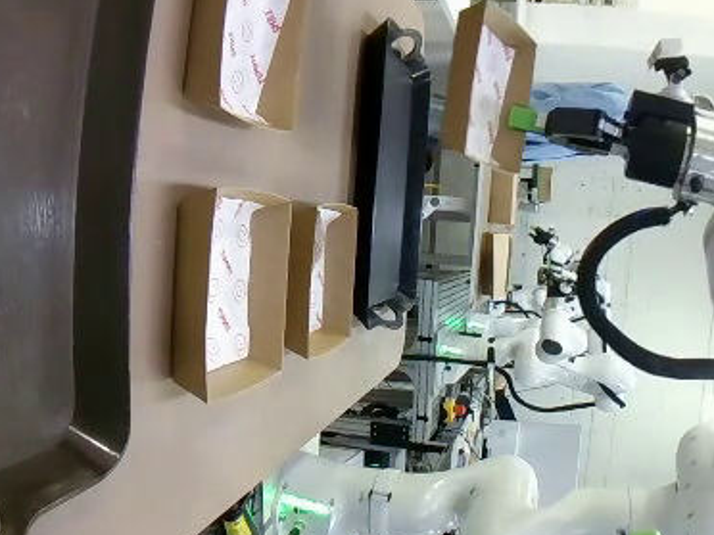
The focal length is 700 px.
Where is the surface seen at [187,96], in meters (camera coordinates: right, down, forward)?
(-0.117, -0.116, 0.456)

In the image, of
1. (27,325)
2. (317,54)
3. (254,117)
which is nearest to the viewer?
(27,325)

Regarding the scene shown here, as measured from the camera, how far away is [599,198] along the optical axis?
4.611 meters

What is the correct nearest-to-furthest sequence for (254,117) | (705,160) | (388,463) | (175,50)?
(175,50) < (254,117) < (705,160) < (388,463)

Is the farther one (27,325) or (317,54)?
(317,54)

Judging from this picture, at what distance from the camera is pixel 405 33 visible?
93.7 cm

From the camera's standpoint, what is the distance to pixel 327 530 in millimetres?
1017

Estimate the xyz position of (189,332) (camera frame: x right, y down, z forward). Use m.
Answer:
(-0.113, 0.042, 0.457)

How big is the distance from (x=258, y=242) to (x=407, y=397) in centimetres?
221.6

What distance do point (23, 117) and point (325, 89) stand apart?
44.3 cm

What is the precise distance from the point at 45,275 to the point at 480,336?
2661 mm

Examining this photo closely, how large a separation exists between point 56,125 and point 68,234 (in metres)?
0.057

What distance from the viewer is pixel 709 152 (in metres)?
0.591

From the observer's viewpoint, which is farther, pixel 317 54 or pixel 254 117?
pixel 317 54

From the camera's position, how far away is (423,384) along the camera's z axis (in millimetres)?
2613

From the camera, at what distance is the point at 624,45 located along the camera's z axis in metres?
4.159

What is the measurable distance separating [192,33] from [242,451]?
34.0 centimetres

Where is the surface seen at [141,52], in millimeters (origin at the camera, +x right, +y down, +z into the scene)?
(-117, -115, 348)

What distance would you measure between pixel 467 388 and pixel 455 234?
0.736 m

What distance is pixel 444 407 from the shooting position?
2.821 meters

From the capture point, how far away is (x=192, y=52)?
450 millimetres

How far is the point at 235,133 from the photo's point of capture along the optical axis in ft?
1.740

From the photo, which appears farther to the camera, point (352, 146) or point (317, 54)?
point (352, 146)
